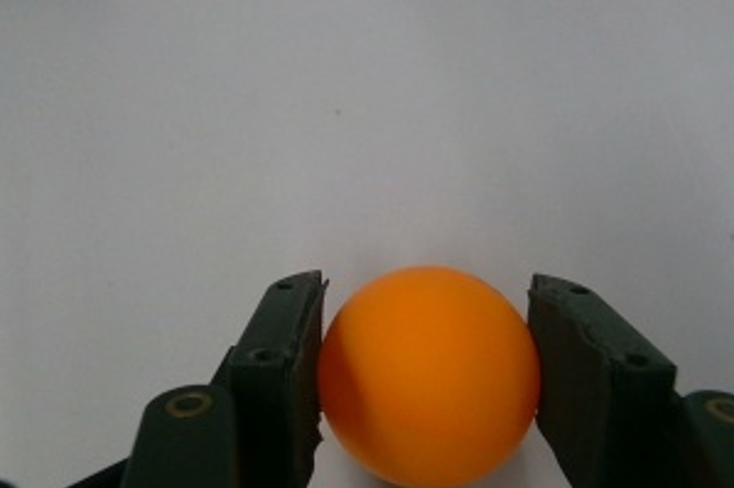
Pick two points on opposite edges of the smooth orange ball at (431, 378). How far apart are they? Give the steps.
True size ~ 3.2 cm
Edges: (320, 378), (538, 378)
Apparent size = 538 - 320 = 218 px
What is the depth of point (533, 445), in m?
0.12
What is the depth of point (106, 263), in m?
0.14
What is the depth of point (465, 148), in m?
0.14
